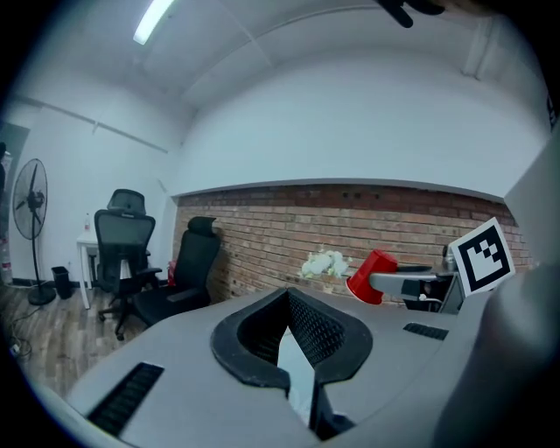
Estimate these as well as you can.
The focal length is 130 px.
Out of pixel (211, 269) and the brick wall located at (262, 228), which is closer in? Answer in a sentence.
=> Comparing pixel (211, 269) and the brick wall located at (262, 228), the smaller distance from the camera belongs to the brick wall located at (262, 228).
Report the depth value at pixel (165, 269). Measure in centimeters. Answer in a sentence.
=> Relative to the camera, pixel (165, 269) sits at a depth of 163.1 cm.
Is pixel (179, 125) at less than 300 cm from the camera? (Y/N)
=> Y
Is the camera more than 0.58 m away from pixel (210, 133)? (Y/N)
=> Y
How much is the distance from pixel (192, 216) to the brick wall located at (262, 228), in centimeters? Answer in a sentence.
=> Taking depth into account, pixel (192, 216) and the brick wall located at (262, 228) are 112.9 cm apart.
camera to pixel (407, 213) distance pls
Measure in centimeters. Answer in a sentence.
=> Pixel (407, 213) lies at roughly 61.0 cm from the camera.
